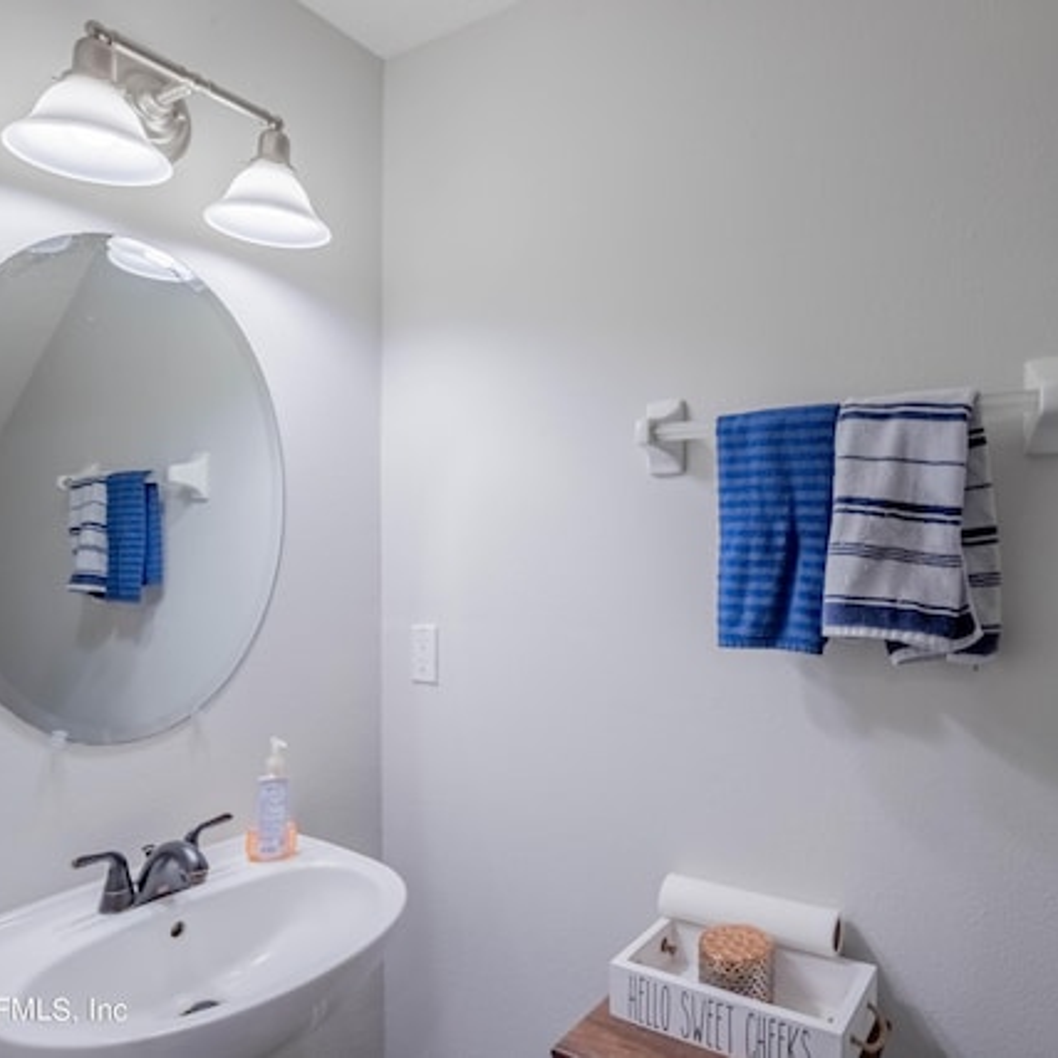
Query: I'd like the real length of the paper towel roll at (751,913), please.
Result: around 0.9 feet
Query: How wide do my fingers need to spread to hold the soap dispenser bottle at (273,811)?
Result: That'd be about 0.2 feet.
Query: How wide is the white striped towel at (913,529), so I know how far to open the claw?
Result: Something like 0.7 feet.
Query: Give me a length estimate for the soap dispenser bottle at (273,811).
Result: It comes to about 0.6 feet.
Query: Is the soap dispenser bottle at (273,811) nearer the camera than the towel bar bracket at (1039,417), or is it the reverse?
Result: Closer: the towel bar bracket
Query: Camera-to-oval wall mirror at (97,481) range?
Result: Depth: 4.3 feet.
